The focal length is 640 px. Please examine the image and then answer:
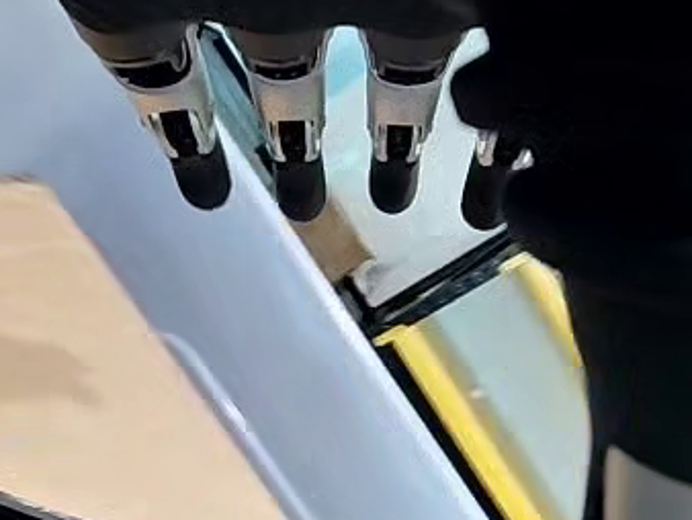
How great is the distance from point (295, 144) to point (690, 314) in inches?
5.47

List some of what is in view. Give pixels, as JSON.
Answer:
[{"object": "box wall", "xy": [273, 375]}]

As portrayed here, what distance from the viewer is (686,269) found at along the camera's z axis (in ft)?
0.17

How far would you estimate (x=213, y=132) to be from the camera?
17.0 cm

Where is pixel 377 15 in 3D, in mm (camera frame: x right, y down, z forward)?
(4, -28, 83)

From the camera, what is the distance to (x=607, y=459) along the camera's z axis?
64 millimetres

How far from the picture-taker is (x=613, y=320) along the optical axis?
5.9 cm

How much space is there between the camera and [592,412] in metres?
0.07

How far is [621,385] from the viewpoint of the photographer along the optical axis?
60mm

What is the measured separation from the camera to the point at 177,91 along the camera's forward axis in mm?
143

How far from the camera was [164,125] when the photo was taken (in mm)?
156

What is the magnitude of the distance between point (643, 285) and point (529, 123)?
0.02 metres

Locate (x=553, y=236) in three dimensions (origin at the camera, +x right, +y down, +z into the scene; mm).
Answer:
(19, -2, 61)
